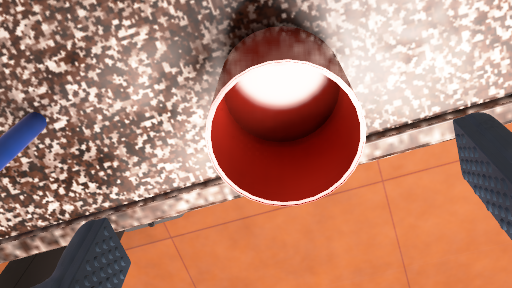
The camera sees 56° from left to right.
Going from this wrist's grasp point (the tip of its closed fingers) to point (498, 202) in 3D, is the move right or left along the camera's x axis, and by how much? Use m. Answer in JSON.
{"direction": "right", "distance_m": 0.053}

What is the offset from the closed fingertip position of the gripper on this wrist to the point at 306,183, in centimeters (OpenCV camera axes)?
(2.4, 0.8, 15.0)

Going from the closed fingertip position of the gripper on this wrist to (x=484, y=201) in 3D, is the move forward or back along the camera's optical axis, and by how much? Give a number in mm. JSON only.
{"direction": "back", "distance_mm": 21}

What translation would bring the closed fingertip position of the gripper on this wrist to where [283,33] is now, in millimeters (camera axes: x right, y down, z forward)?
(10, -87, 155)

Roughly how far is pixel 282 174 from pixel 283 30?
0.094 m

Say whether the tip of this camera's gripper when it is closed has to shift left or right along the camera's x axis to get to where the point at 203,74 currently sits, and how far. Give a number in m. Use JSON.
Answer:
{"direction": "left", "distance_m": 0.045}

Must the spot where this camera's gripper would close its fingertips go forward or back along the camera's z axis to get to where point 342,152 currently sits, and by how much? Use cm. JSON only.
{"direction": "forward", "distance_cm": 14.6}

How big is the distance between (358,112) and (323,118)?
93 millimetres

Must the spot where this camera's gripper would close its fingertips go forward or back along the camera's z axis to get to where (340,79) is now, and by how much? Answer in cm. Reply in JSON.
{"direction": "forward", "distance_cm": 10.2}

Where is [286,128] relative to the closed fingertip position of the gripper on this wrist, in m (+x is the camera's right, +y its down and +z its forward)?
(0.015, -0.028, 0.207)

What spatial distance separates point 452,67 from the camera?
344mm

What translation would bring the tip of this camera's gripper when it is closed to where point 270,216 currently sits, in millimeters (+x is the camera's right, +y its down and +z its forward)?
(37, 207, 1338)

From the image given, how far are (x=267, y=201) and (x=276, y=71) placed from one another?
10.1 centimetres

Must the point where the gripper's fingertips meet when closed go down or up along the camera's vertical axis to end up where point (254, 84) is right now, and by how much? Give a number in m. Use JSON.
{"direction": "up", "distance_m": 0.059}

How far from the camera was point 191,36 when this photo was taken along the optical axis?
33.8 cm

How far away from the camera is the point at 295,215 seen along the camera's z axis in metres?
1.488

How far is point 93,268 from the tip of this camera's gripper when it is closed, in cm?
6.0

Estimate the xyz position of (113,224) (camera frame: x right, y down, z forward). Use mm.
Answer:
(-118, 67, 401)

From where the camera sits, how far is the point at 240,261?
61.71 inches

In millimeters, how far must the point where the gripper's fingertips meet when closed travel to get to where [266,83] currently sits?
202
